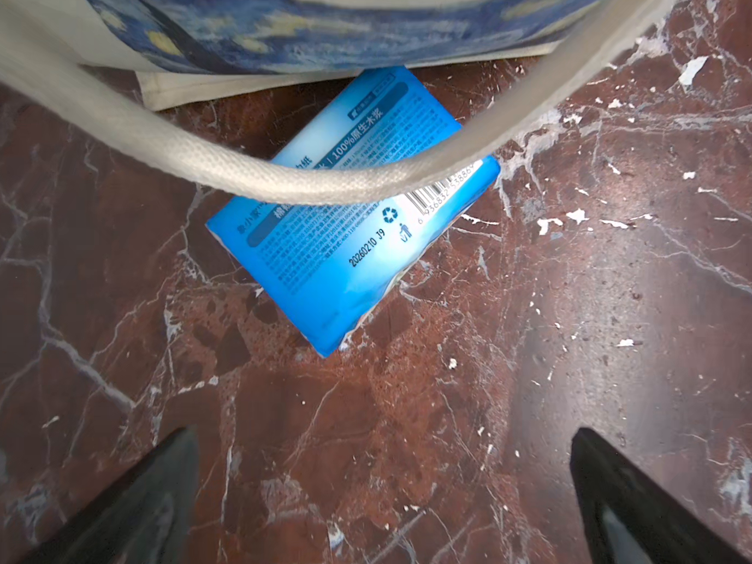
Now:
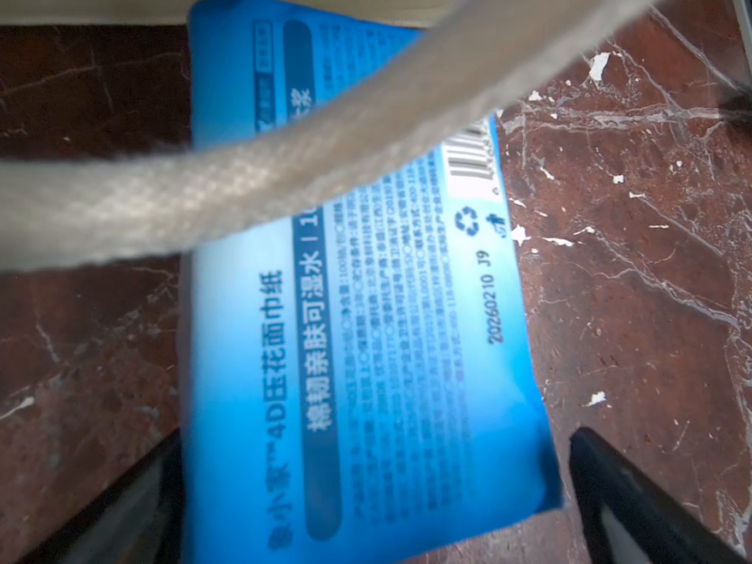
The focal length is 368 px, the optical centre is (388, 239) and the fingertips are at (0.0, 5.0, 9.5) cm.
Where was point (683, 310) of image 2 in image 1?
[734, 293]
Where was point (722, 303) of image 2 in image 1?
out of view
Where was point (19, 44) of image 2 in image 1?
[282, 94]
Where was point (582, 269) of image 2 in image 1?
[633, 247]
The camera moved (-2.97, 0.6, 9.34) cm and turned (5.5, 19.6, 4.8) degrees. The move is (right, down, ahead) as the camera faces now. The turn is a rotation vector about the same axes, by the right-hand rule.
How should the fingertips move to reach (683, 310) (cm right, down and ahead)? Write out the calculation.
In image 1: (734, 293)
Lens distortion: small
Without the rotation = (734, 293) rotated by (-5.5, -19.6, -4.8) degrees = (556, 296)
Disparity in x = 556 − 683 = -127 px
Pixels from centre = 556 − 388 = 168 px
Depth = (focal length × move right − pixels from centre × move ahead) / disparity = (368 × (-2.97) − 168 × 9.34) / (-127) = (-1092.96 − 1569.12) / (-127) = -2662.08 / (-127) = 21.0 cm
Right of the camera ≈ 16.9 cm
Down from the camera ≈ 3.8 cm
From the fingertips = (right, down, depth) − fingertips = (16.9, 3.8, 21.0) − (0.0, 5.0, 9.5) = (16.9, -1.2, 11.5) cm
Would the fingertips close on that exact spot? no
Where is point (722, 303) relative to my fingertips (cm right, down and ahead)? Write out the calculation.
In image 1: out of view, so can't triangulate
Depth ≈ 21.8 cm
Right of the camera ≈ 19.8 cm
Down from the camera ≈ 3.6 cm
From the fingertips = (right, down, depth) − fingertips = (19.8, 3.6, 21.8) − (0.0, 5.0, 9.5) = (19.8, -1.4, 12.3) cm
Would the fingertips close on that exact spot? no
